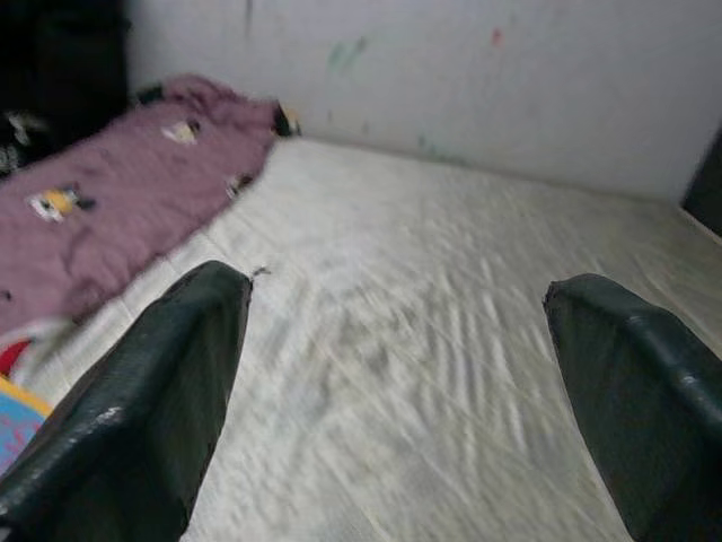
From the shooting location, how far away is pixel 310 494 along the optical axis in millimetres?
464

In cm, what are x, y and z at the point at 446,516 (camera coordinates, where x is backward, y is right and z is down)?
(-46.4, 8.5, 25.2)

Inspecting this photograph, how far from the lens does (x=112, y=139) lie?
114.2cm

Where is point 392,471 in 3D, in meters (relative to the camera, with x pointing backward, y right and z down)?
(-0.499, 0.033, 0.221)

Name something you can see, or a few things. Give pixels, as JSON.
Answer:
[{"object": "white wall", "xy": [451, 68]}]

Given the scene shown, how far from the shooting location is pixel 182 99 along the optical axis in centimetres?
139.5

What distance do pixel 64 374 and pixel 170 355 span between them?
1.956ft

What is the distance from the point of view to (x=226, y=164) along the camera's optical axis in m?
1.117

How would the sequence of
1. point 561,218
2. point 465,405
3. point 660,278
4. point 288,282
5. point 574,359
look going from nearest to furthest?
point 574,359 → point 465,405 → point 288,282 → point 660,278 → point 561,218

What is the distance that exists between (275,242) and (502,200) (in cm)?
69.3

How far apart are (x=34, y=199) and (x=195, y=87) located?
27.19 inches

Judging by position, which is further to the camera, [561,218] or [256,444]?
[561,218]

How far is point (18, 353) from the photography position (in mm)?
535

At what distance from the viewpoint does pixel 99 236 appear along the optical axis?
77.8 centimetres

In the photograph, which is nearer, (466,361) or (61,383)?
(61,383)

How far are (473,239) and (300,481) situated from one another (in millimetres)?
695

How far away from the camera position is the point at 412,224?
1.052 meters

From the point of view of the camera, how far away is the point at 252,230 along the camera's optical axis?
0.918 meters
